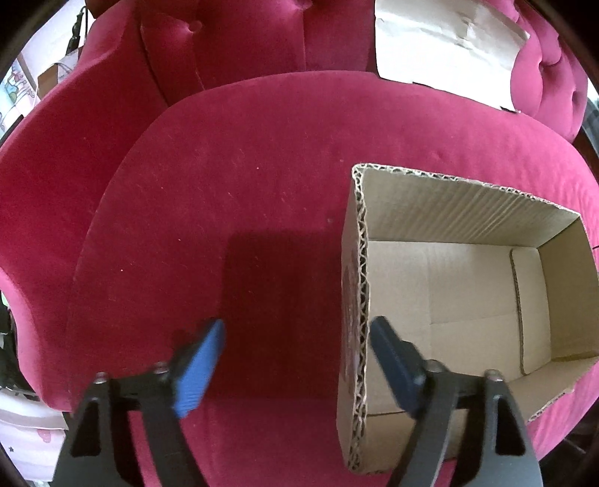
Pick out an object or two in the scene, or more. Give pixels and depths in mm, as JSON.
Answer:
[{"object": "empty open cardboard box", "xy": [464, 209], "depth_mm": 102}]

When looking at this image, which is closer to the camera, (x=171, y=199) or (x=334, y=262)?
(x=334, y=262)

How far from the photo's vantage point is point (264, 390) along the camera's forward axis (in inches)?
4.83

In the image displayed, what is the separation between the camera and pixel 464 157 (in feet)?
0.57

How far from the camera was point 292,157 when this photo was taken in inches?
7.56

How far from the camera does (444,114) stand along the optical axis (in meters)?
0.20

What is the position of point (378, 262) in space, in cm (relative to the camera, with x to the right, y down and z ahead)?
(5.4, 0.2, 14.3)

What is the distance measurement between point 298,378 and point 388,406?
0.06m

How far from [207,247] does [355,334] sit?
13.2 cm

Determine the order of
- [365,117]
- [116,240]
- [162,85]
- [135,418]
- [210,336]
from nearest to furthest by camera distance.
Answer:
[210,336] → [135,418] → [116,240] → [365,117] → [162,85]

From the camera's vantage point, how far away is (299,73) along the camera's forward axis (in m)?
0.28

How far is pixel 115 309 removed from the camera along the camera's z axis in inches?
6.08

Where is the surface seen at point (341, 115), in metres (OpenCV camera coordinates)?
(0.050, -0.156, 0.212)

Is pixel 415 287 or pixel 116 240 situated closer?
pixel 415 287

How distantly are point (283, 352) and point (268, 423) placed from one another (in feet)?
0.16

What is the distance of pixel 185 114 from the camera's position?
266 mm

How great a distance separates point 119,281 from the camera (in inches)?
6.51

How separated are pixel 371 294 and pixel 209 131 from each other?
247 millimetres
